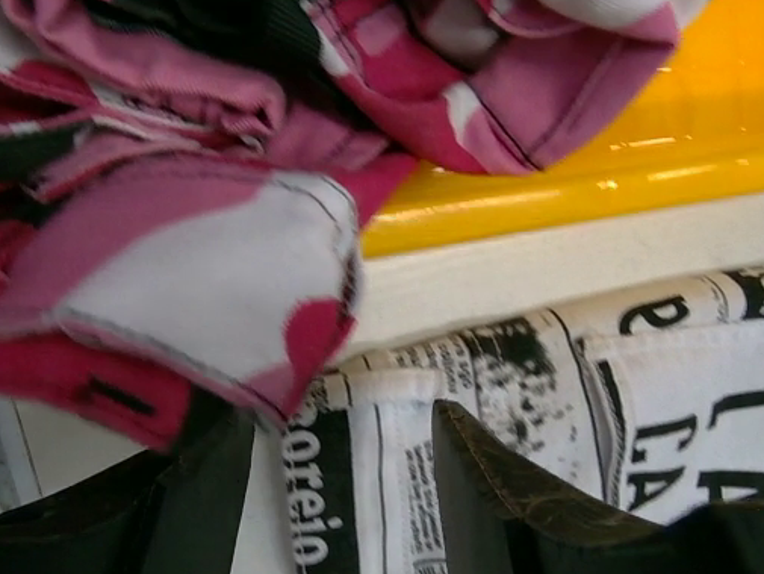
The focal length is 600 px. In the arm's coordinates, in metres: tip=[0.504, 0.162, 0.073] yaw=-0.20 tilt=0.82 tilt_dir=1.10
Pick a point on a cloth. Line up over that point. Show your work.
Cloth: at (669, 397)
Spot straight below the gripper: (311, 389)
Gap right in the image ≈ 0.134 m
Gap up in the image ≈ -0.010 m
Image right, in the arm's axes = (cos(yaw), sin(yaw)) = (cos(-0.20), sin(-0.20)) = (0.980, -0.199)
Image up, in the arm's axes = (-sin(yaw), cos(yaw)) = (0.199, 0.980)
Move = gap right × image right + gap up × image up = 0.134 × (0.980, -0.199) + (-0.010) × (0.199, 0.980) = (0.129, -0.036) m
Target = tip + move = (0.504, 0.162) + (0.129, -0.036) = (0.633, 0.126) m
Length of the move = √(0.129² + (-0.036)²) = 0.134 m
Lined up already (within 0.02 m)? 0.134 ≥ 0.02, so no
